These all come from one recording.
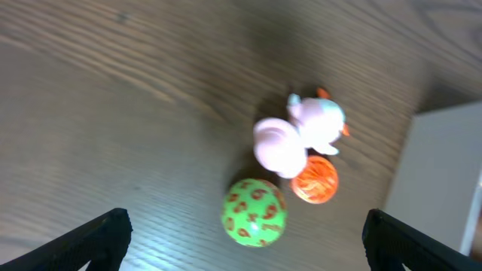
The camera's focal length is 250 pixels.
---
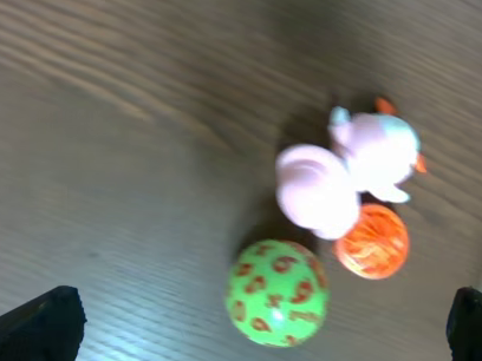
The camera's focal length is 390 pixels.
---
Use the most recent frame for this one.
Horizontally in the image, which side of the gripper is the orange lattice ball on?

right

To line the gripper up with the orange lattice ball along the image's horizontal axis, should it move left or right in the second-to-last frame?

right

